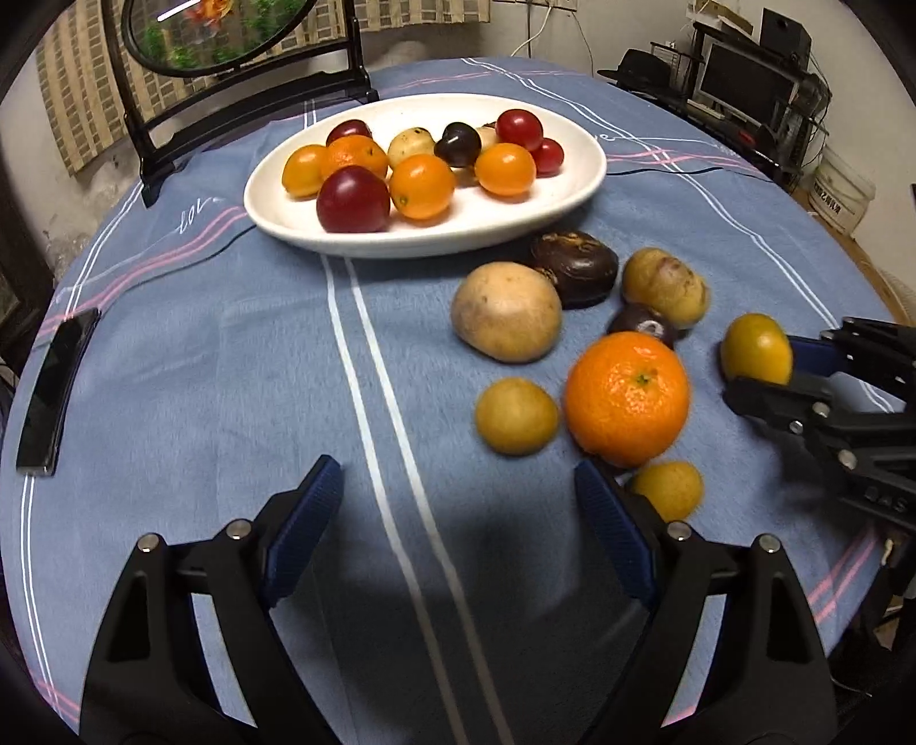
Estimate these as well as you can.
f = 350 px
Question: How wide is the yellow-green fruit at pixel (x=516, y=417), so I know how far to open the claw, in cm?
Answer: 2.7

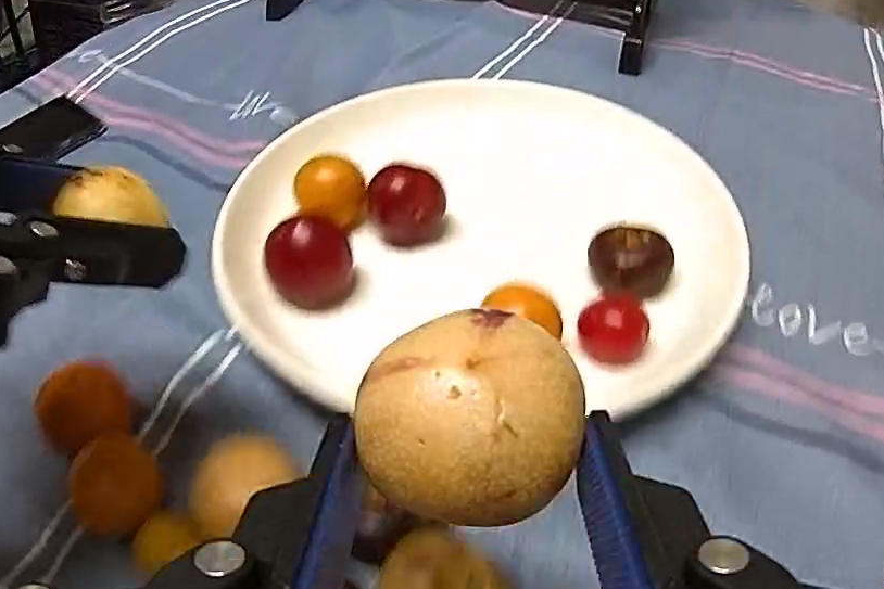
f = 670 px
Question: How wide is the small red tomato at pixel (x=613, y=324), so I know how far to open the claw, in cm?
Answer: 3.0

